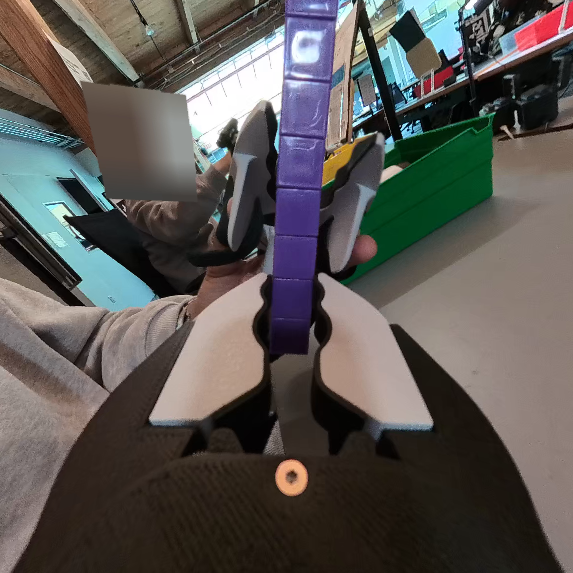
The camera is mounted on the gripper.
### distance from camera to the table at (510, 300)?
21.9 centimetres

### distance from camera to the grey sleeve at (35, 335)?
27.0 centimetres

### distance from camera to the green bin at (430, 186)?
34.0 centimetres

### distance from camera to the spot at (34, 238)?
54.1 centimetres

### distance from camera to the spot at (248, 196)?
15.5 centimetres

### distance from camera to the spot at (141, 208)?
94.5 centimetres

